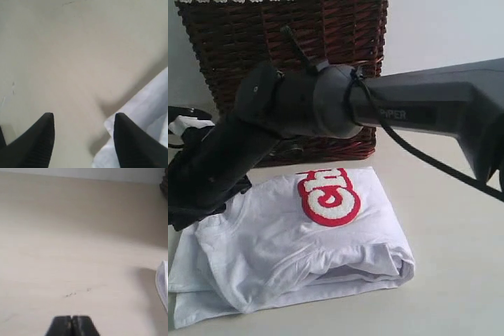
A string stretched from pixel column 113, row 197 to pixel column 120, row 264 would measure 8 inches.
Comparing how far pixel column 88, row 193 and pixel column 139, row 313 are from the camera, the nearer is pixel column 139, row 313.
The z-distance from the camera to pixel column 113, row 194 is 25 inches.
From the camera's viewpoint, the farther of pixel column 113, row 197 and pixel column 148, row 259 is pixel column 113, row 197.
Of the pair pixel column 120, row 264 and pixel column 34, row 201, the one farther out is pixel column 34, row 201.
